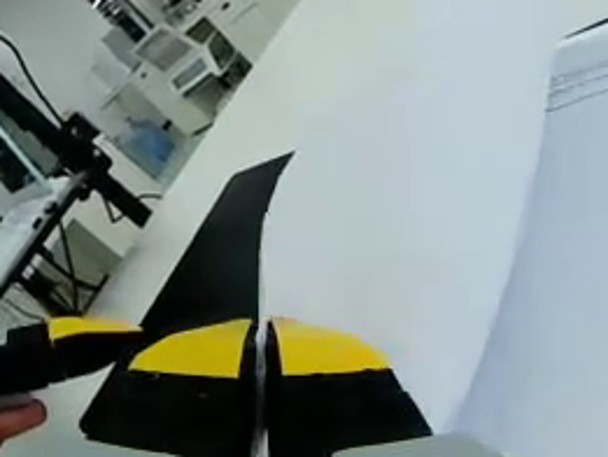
Less than 5 cm between the lens and point x=343, y=346?
[A] Yes
[B] No
B

What's the distance from my viewpoint to the raised page at x=441, y=169?
[A] 15.0 cm
[B] 28.4 cm
B

I need to know if point x=518, y=245 is closer than 10 cm to the camera.
[A] No
[B] Yes
A

How far off is point x=150, y=304 from whoever took this picture?
[A] 47.7 cm
[B] 24.7 cm
A

Looking at this photo, what's the depth of point x=201, y=313?
[A] 10.1 cm
[B] 19.9 cm
[C] 39.1 cm
C

